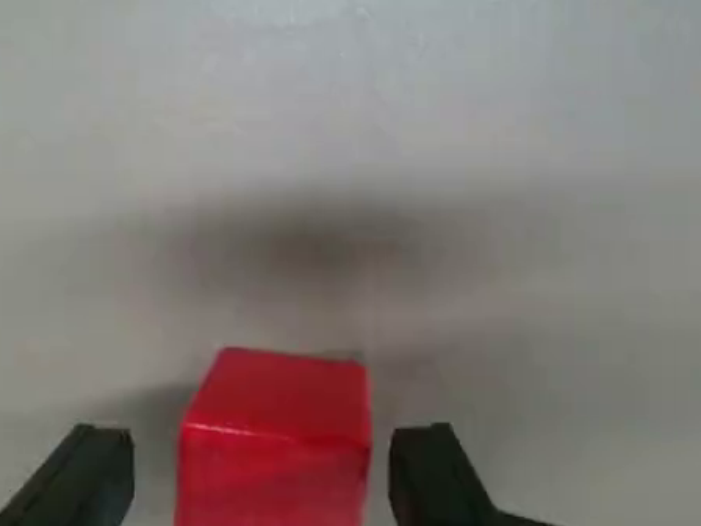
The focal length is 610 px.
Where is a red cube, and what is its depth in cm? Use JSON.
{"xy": [276, 429], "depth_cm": 14.3}
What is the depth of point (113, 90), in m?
0.183
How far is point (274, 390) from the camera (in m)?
0.166
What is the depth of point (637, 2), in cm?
16.9
